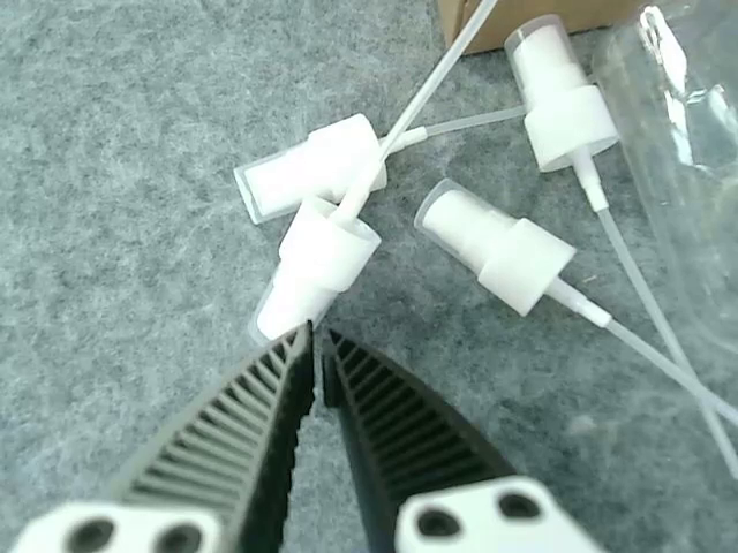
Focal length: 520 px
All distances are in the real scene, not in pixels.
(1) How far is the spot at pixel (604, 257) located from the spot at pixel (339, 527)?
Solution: 11 centimeters
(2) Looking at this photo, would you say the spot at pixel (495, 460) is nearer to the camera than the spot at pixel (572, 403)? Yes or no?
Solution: Yes
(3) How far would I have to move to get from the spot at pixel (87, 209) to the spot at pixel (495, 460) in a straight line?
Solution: 13 centimeters
